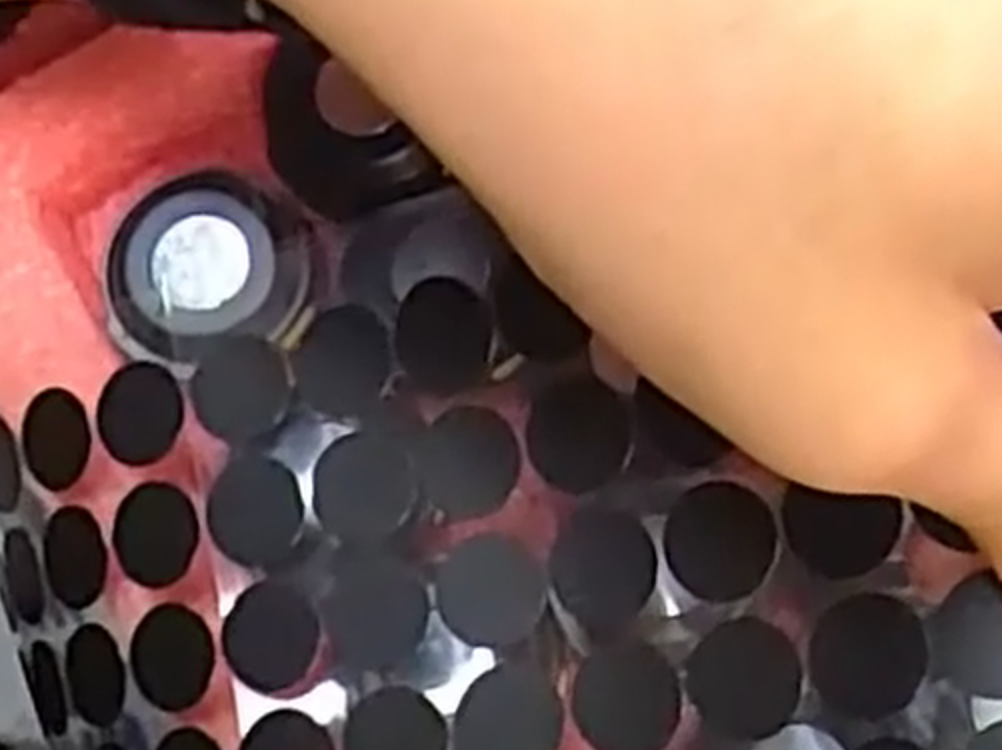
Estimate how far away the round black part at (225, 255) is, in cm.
21.1
